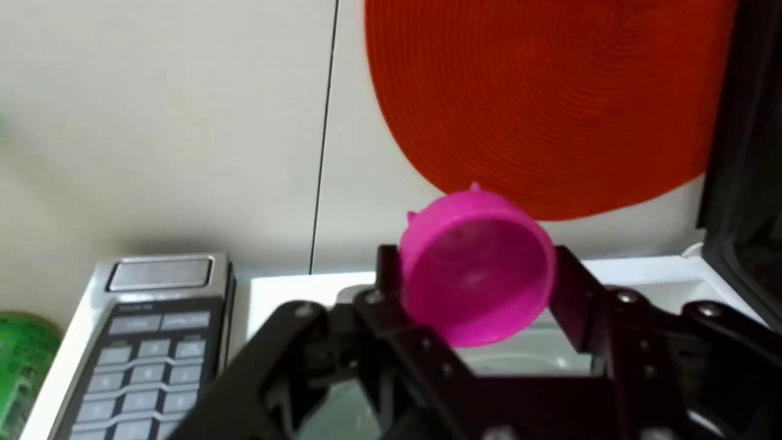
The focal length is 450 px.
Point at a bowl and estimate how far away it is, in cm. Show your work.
Position in the image: (480, 305)
Endpoints: (440, 198), (508, 336)
Apparent span = √((508 - 440)² + (336 - 198)²) = 154 px
Actual span ≈ 5.8 cm
Depth = focal length × actual span / apparent span = 450 × 5.8 / 154 = 16.9 cm
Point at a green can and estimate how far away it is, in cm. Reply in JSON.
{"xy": [24, 373], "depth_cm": 35.2}
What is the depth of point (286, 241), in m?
0.374
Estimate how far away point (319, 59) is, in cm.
28.3
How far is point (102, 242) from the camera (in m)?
0.345
